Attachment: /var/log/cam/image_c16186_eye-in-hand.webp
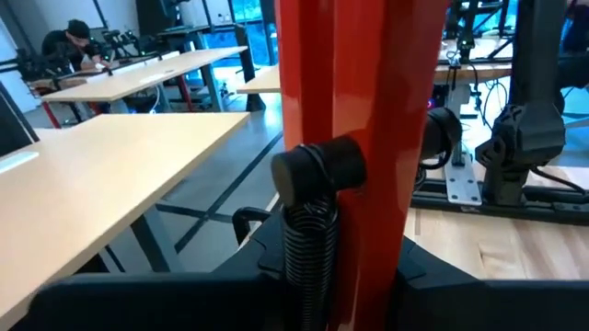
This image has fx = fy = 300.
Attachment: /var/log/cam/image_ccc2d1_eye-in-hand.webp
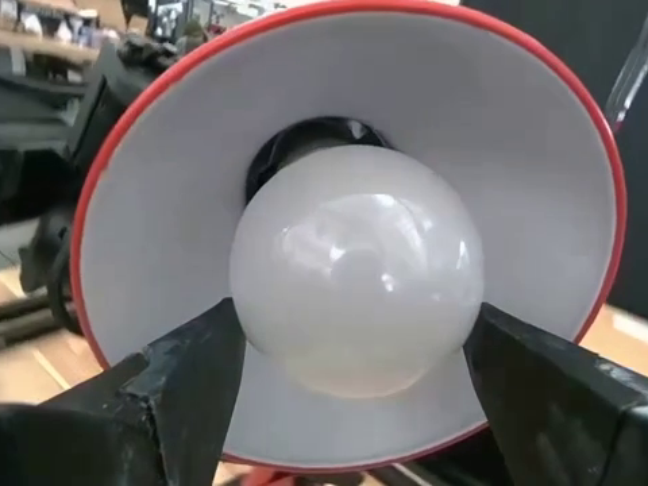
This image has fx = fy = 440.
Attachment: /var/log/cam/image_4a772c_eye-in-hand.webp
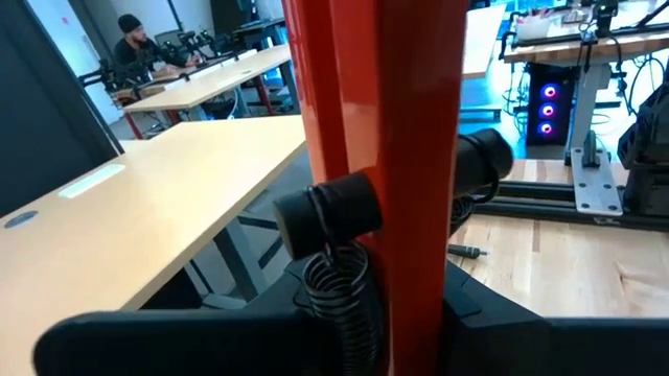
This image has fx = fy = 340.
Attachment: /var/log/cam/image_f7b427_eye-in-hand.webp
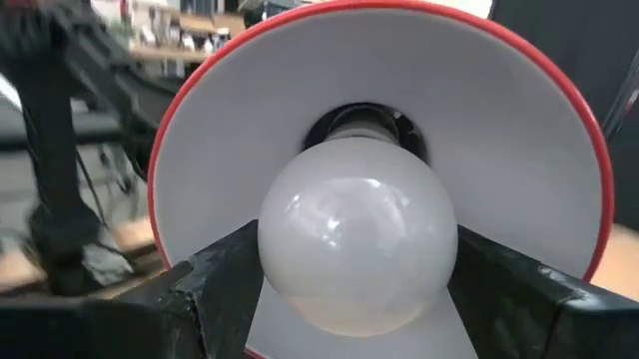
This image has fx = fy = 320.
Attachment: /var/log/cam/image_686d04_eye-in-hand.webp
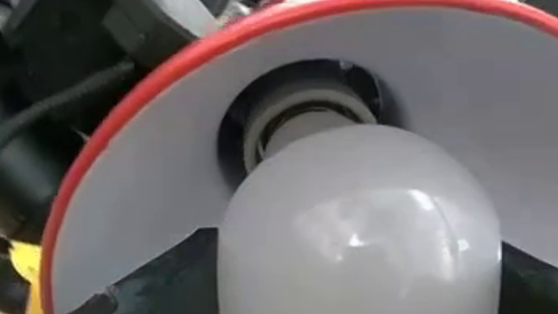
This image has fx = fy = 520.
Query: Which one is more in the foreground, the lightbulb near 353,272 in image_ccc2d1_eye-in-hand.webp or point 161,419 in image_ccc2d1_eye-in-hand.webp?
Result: point 161,419 in image_ccc2d1_eye-in-hand.webp
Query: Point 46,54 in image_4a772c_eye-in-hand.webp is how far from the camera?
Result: 1030 mm
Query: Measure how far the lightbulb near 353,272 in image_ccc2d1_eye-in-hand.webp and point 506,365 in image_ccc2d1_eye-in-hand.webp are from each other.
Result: 35 mm
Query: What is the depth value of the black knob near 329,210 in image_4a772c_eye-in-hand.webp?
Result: 51 mm
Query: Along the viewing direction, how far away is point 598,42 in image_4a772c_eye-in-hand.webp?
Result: 1093 mm
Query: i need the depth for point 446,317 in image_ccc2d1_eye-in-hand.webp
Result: 88 mm
